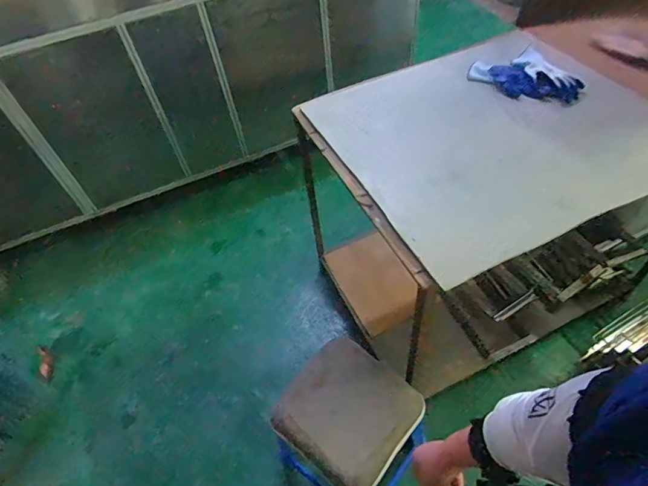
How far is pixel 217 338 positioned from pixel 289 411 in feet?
2.430

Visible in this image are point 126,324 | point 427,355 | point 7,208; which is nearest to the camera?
point 427,355

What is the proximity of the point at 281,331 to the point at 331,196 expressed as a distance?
579 millimetres

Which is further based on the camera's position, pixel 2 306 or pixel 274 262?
pixel 2 306

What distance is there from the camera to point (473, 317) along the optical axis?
1.517m

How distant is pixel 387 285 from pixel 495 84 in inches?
33.33

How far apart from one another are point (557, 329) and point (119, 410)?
165.6 cm

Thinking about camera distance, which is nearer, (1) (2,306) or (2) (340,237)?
(2) (340,237)

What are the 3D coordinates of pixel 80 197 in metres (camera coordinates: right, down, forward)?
(-1.136, -0.213, 1.996)

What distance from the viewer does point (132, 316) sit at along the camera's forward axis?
1718 millimetres

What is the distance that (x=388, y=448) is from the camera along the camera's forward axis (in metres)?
1.031

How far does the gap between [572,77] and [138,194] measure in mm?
1856

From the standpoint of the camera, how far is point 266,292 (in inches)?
70.49

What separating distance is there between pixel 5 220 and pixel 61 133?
1.598 ft

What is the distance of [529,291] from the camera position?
1.593m

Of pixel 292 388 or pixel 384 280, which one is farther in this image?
pixel 384 280

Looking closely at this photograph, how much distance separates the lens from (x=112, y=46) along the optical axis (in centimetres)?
163.6

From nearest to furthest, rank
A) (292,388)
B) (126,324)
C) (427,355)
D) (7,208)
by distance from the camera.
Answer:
1. (292,388)
2. (427,355)
3. (126,324)
4. (7,208)

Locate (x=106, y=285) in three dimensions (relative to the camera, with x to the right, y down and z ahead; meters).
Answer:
(-1.035, 0.202, 2.032)

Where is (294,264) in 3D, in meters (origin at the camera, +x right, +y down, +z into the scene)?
(-0.126, 0.092, 1.837)

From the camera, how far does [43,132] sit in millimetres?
1754

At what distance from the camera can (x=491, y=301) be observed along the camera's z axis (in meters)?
1.576

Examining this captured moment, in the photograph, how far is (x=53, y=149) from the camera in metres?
1.811
